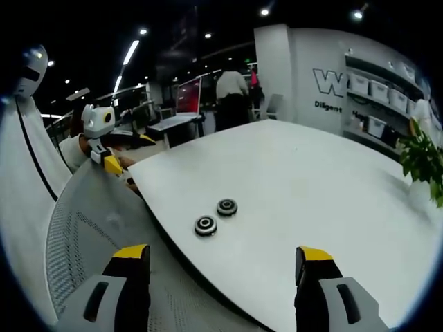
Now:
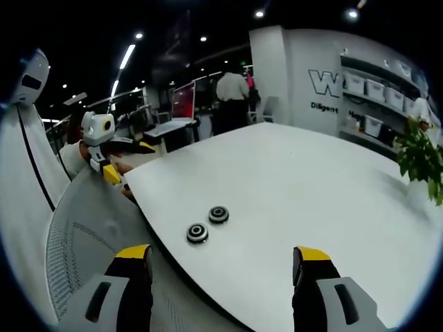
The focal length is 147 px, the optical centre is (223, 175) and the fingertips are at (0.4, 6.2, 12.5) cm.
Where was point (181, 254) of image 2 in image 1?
[188, 247]
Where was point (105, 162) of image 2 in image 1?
[106, 154]
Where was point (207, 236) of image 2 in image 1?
[215, 229]
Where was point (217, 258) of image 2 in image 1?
[226, 251]
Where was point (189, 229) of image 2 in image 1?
[197, 222]
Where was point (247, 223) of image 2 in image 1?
[255, 217]
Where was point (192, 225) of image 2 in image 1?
[200, 217]
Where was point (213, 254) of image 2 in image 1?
[221, 248]
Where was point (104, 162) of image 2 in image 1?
[105, 153]
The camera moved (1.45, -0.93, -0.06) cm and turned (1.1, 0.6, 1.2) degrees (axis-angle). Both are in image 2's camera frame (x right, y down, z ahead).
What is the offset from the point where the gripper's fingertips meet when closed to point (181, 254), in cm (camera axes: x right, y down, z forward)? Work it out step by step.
In image 1: (188, 247)
Lens distortion: too large to triangulate
Depth by eye ≈ 23.3 cm
Right of the camera ≈ -7.8 cm
Down from the camera ≈ 14.6 cm
Offset = (right, down, depth) − fingertips = (-7.8, 14.6, 23.3) − (0.4, 6.2, 12.5) = (-8.2, 8.4, 10.8) cm
Is that point where the fingertips would close? no
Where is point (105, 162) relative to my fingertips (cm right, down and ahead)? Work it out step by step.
In image 1: (106, 154)
Lens distortion: too large to triangulate
Depth by eye ≈ 21.8 cm
Right of the camera ≈ -23.2 cm
Down from the camera ≈ -2.5 cm
Offset = (right, down, depth) − fingertips = (-23.2, -2.5, 21.8) − (0.4, 6.2, 12.5) = (-23.6, -8.7, 9.3) cm
Is that point where the fingertips would close? no
